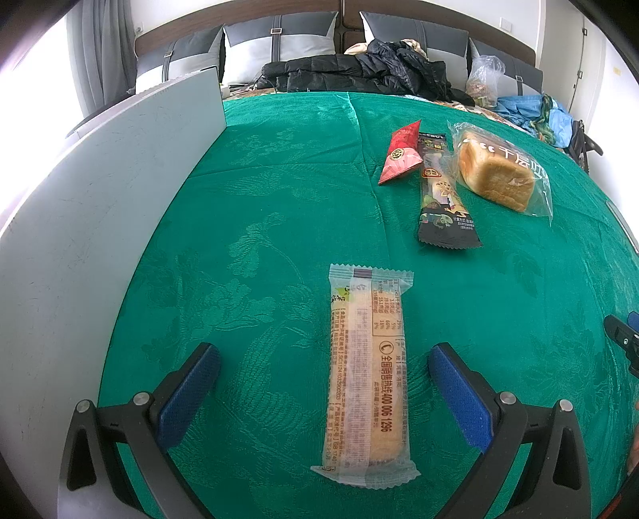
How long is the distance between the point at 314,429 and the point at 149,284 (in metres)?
0.138

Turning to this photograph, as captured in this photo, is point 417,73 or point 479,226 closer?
point 479,226

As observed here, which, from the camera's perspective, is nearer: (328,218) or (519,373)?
(519,373)

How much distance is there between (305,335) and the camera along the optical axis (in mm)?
120

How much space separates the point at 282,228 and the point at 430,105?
45.6cm

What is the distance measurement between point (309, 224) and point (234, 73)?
1.197m

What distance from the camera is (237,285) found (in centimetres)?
13.8

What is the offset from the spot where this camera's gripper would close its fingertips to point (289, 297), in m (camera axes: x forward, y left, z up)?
(0.003, 0.018, 0.022)

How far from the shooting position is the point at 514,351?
0.108m

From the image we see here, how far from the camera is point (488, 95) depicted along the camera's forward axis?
772mm

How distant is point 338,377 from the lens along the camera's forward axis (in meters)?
0.094

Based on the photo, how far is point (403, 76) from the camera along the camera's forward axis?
64.2 centimetres

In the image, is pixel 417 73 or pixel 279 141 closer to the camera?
pixel 279 141

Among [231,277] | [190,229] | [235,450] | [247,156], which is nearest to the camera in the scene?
[235,450]

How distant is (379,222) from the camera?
16.8cm

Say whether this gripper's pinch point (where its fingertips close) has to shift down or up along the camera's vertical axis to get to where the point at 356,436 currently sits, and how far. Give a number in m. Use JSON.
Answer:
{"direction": "down", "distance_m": 0.029}

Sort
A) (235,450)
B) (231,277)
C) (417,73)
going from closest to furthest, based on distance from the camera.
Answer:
(235,450) → (231,277) → (417,73)

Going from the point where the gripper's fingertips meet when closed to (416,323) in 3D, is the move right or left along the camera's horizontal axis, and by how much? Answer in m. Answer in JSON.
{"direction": "right", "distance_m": 0.050}

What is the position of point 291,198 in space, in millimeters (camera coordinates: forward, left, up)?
(185, 25, 59)

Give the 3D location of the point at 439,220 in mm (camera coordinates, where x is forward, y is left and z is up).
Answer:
(153, -79, 37)

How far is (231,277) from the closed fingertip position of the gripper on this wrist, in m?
0.065

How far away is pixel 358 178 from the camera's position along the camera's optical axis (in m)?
0.201

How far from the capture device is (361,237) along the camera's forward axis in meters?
0.159

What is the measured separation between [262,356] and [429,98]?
1000 mm

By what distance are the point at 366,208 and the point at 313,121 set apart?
0.670 ft

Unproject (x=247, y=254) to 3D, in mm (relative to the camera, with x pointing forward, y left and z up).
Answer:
(152, 49, 13)

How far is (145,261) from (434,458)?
0.218 m
